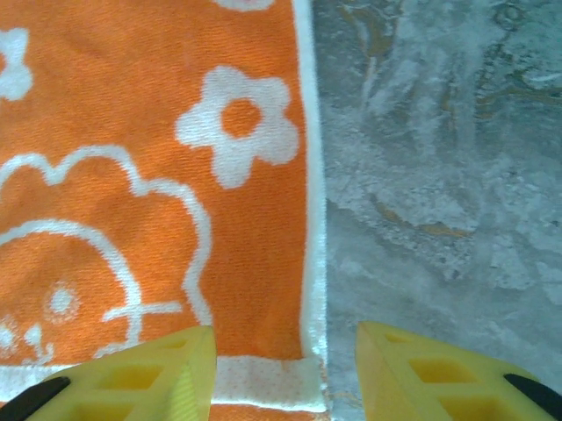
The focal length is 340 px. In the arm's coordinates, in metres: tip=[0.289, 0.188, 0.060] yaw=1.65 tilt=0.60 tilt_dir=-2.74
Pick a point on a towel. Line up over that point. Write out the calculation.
Towel: at (162, 189)
Spot straight below the gripper: (308, 314)
Gap right in the picture ≈ -0.057 m
Gap up in the picture ≈ 0.052 m
Picture right, in the arm's axes = (cos(yaw), sin(yaw)) = (cos(1.65), sin(1.65)) = (-0.079, 0.997)
Picture up, in the arm's axes = (-sin(yaw), cos(yaw)) = (-0.997, -0.079)
Move = gap right × picture right + gap up × picture up = -0.057 × (-0.079, 0.997) + 0.052 × (-0.997, -0.079) = (-0.047, -0.061) m
Target = tip + move = (0.289, 0.188) + (-0.047, -0.061) = (0.242, 0.127) m
Length of the move = √((-0.047)² + (-0.061)²) = 0.077 m
Lined up before the move (within 0.02 m)? 0.077 ≥ 0.02, so no
